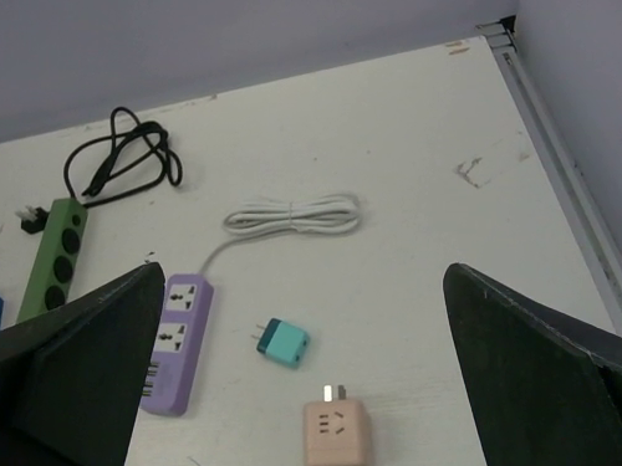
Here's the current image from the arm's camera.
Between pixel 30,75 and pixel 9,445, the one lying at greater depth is pixel 30,75.
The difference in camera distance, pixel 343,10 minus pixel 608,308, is 0.235 metres.
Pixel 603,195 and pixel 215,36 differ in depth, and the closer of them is pixel 603,195.
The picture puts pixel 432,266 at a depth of 0.568 metres.
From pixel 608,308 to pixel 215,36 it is 0.651 metres.
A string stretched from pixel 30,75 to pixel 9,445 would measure 0.884 metres.
